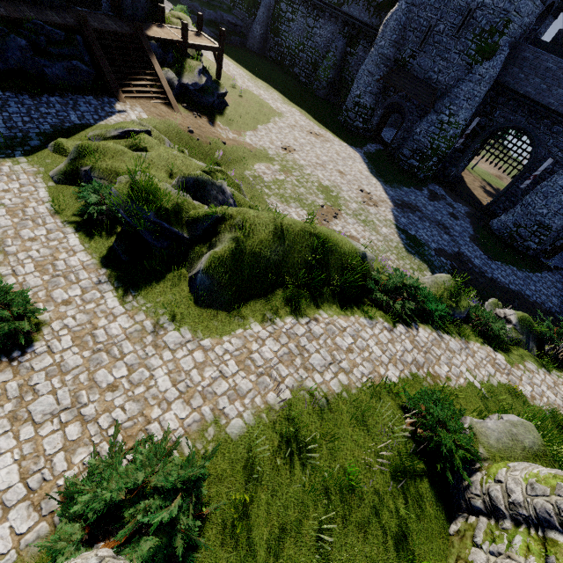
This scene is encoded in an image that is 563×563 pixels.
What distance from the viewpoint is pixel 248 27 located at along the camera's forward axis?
40156 millimetres

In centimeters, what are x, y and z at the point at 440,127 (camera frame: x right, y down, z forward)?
(1418, -1379, 2514)

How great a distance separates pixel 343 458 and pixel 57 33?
73.0 ft

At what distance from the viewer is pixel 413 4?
23859mm

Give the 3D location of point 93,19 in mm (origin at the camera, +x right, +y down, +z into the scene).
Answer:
(-11102, -15471, 16641)

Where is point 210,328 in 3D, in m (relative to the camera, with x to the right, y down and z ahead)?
(-1.97, 1.31, 7.82)

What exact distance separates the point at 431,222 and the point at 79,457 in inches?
961

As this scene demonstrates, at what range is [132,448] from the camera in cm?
533

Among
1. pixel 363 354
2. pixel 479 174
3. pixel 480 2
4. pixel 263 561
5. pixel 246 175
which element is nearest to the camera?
pixel 263 561

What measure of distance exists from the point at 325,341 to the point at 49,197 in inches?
413

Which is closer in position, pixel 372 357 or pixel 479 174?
pixel 372 357

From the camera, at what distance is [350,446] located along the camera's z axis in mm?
6695

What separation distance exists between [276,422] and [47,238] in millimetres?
8574

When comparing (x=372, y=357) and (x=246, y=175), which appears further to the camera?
(x=246, y=175)

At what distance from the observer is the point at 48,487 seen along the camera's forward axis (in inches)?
193

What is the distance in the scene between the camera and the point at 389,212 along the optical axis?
20.8 meters

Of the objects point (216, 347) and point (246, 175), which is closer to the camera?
point (216, 347)

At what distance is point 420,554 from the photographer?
18.9 ft

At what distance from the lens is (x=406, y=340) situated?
9812mm

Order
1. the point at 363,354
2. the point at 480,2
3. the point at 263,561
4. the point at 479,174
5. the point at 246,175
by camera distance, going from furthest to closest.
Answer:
the point at 479,174, the point at 480,2, the point at 246,175, the point at 363,354, the point at 263,561

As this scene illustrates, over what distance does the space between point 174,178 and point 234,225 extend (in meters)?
4.68

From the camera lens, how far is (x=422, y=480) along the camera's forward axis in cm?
669

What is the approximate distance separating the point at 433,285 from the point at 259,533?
38.7ft
